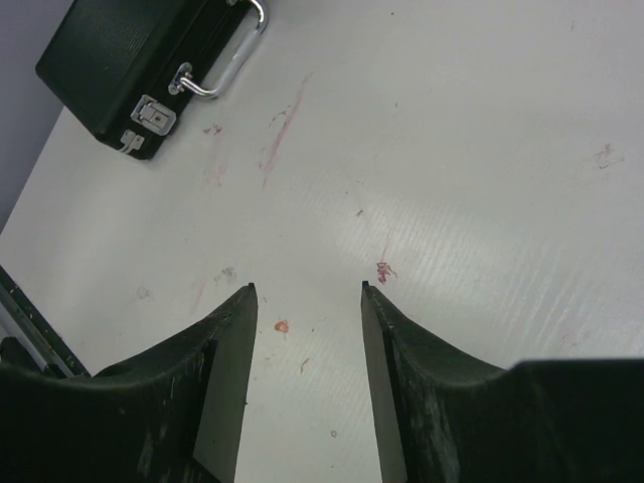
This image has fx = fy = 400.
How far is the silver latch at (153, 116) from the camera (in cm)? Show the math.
True span ≈ 2.8 cm
Endpoints: (146, 128), (161, 104)
Apparent span = √((161 - 146)² + (128 - 104)²) = 28 px
Distance = focal length · true span / apparent span = 400 · 2.8 / 28 = 40.0 cm
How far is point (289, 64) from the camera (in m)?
0.37
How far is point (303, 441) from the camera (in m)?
0.28
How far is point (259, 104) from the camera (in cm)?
37.5
